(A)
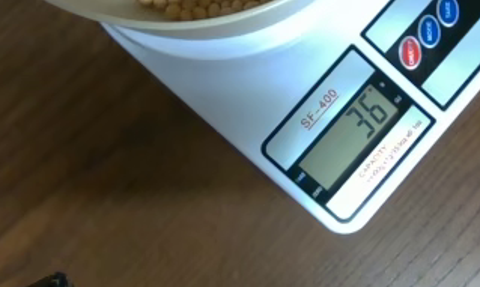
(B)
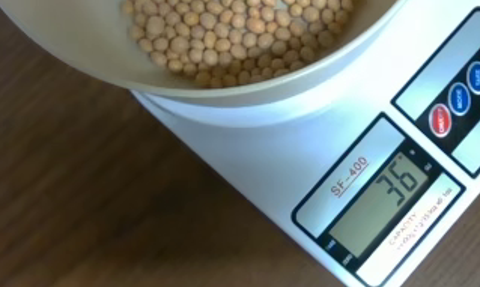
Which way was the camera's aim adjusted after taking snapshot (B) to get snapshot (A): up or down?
down
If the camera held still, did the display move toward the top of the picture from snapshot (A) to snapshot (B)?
no
